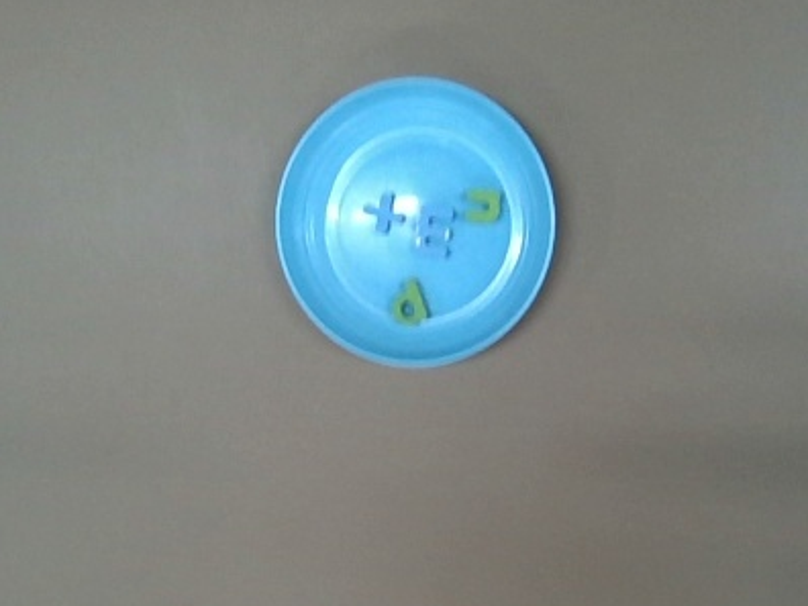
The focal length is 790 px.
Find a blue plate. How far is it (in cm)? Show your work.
Location: (415, 200)
Opposite edges: (415, 78), (415, 366)
Size in pixels = 366 − 78 = 288 px
True size ≈ 20.1 cm
Distance from the camera = focal length × true size / size in pixels = 790 × 20.1 / 288 = 55.1 cm
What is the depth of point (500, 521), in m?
0.622
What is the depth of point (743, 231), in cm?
56.0
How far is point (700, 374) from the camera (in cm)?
58.3
